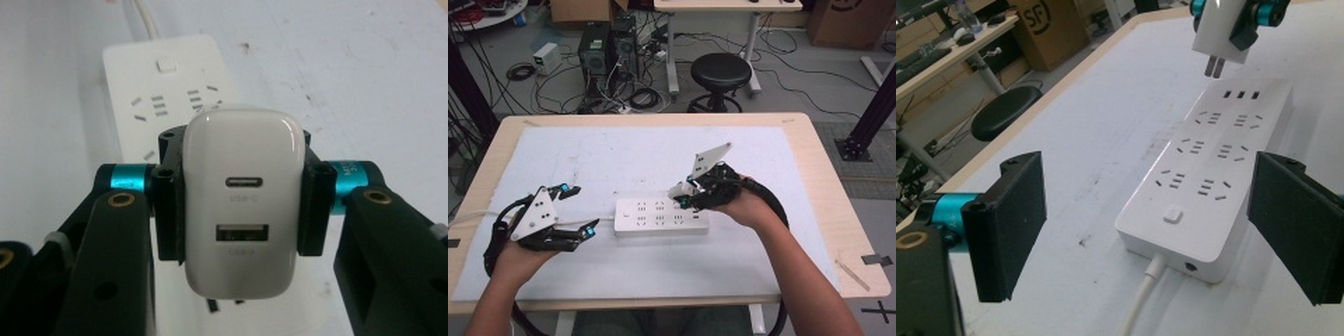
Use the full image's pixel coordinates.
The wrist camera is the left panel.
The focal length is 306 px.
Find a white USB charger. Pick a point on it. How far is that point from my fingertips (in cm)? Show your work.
Where the fingertips would meet: pixel (230, 185), depth: about 11.2 cm
White USB charger: pixel (242, 203), depth: about 8.8 cm
Ahead = object depth - fingertip depth = 8.8 - 11.2 = -2.4 cm
Right of the fingertips: about 0.2 cm
Down from the fingertips: about 0.4 cm
Total distance = sqrt(ahead^2 + right^2 + down^2) = sqrt((-2.4)^2 + 0.2^2 + 0.4^2) = 2.4 cm
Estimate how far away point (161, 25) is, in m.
0.281
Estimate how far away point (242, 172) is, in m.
0.087
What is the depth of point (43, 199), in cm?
19.9
